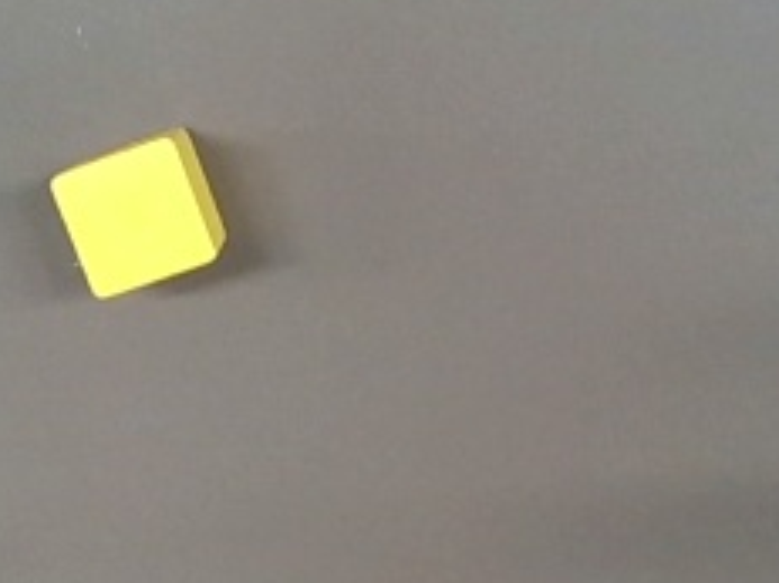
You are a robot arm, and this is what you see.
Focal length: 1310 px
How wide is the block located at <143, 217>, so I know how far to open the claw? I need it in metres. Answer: 0.057
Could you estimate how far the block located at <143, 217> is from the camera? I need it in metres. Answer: 0.487
